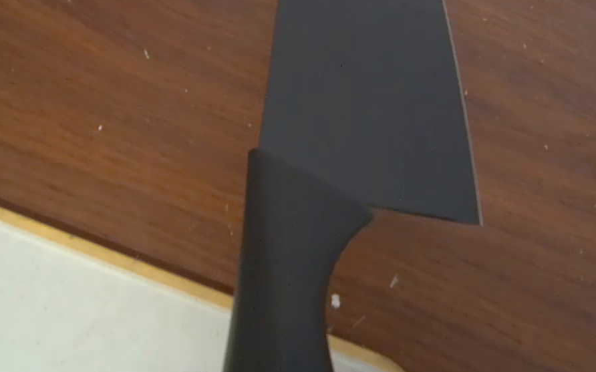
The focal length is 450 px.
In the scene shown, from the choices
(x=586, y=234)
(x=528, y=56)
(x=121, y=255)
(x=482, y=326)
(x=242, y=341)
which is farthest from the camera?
(x=528, y=56)

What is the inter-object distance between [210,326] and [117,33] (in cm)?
14.8

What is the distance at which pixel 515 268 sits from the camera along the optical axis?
227mm

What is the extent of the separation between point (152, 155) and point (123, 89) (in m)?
0.038

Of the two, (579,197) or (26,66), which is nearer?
(26,66)

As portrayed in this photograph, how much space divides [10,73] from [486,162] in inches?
9.70

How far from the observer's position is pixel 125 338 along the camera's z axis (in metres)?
0.183

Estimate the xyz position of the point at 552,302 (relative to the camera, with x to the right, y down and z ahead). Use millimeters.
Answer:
(114, 48, 225)

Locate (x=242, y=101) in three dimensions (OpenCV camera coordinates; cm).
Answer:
(-2.9, -4.1, 22.6)

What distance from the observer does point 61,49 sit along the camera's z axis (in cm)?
21.8

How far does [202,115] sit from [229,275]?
74 mm

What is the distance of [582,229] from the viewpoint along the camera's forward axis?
24.0cm

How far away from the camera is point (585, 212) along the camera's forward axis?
24.3 centimetres

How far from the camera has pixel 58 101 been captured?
0.686ft

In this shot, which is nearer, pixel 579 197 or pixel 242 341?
pixel 242 341

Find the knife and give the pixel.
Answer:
[359,43]

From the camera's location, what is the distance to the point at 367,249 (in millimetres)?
216

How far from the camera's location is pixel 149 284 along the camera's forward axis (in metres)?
0.191
